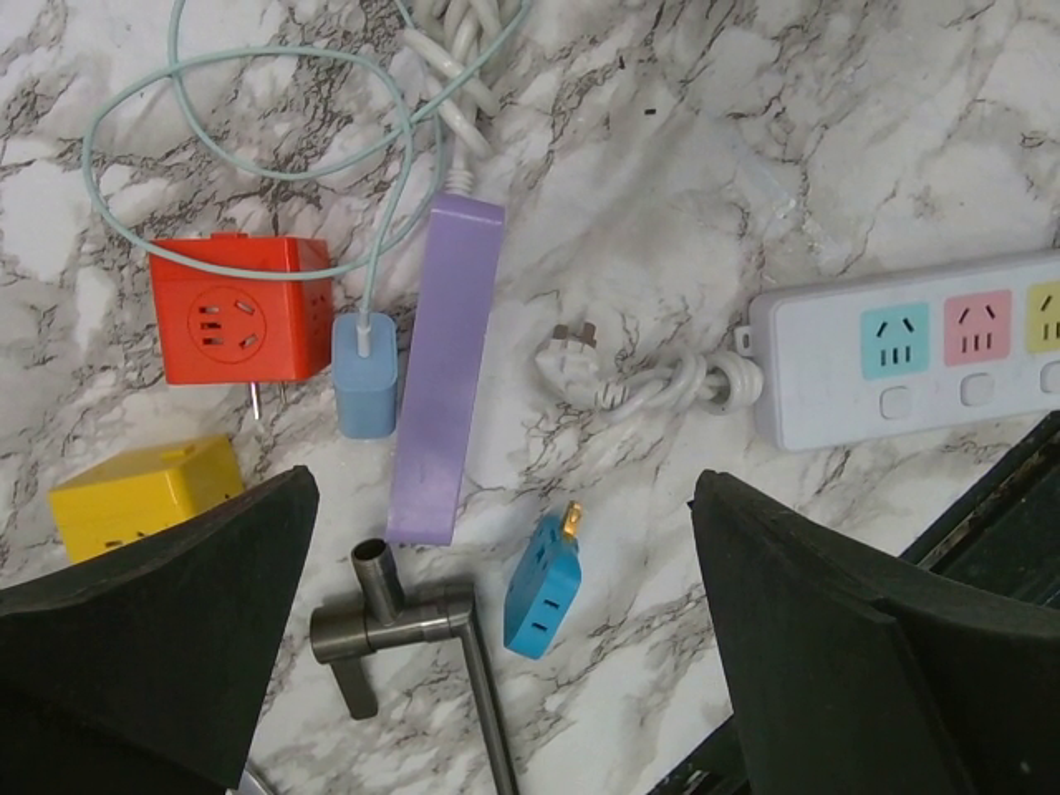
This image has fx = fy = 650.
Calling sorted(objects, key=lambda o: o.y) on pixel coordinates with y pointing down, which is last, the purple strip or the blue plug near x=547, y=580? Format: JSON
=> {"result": "the blue plug"}
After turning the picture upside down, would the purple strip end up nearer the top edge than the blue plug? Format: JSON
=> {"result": "no"}
